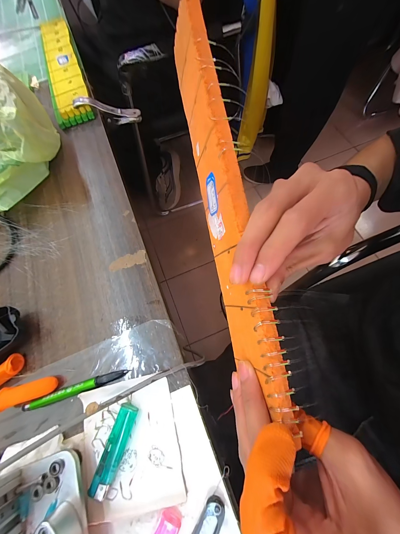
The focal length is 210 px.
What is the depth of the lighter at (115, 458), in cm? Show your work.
Edges: (131, 404), (95, 499)
True span ≈ 10.2 cm
Span in the image = √((131 - 95)² + (499 - 404)²) = 102 px
Depth = focal length × true span / span in the image = 210 × 10.2 / 102 = 21.0 cm
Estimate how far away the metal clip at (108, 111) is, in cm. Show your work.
Edges: (72, 103), (141, 120)
True span ≈ 13.7 cm
Span in the image = √((141 - 72)² + (120 - 103)²) = 71 px
Depth = focal length × true span / span in the image = 210 × 13.7 / 71 = 40.5 cm
